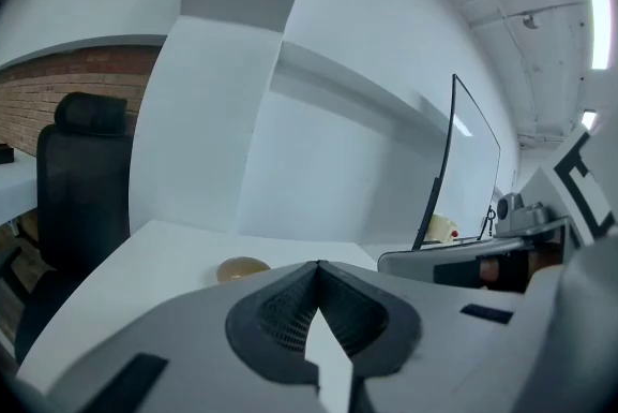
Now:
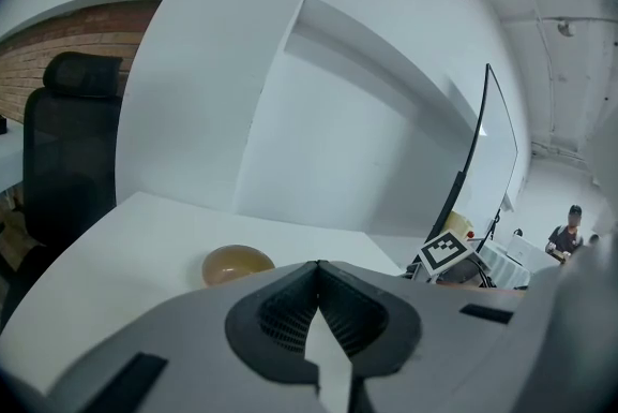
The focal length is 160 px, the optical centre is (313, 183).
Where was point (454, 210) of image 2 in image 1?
[436, 213]
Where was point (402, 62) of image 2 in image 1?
[373, 88]
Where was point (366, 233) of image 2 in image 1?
[358, 244]
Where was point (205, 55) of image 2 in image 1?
[204, 101]
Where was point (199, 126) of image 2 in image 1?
[203, 161]
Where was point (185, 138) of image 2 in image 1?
[192, 172]
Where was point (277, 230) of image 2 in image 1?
[275, 245]
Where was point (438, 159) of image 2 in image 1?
[421, 168]
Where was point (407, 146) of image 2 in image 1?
[388, 160]
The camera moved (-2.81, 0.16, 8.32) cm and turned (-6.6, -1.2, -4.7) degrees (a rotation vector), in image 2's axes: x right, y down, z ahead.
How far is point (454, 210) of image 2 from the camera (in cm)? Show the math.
Same point in image 1: (436, 213)
Lens distortion: too large to triangulate
Estimated depth ~ 55.3 cm
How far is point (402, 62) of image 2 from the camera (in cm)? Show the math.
Same point in image 1: (373, 88)
Lens distortion: too large to triangulate
Estimated depth ~ 51.2 cm
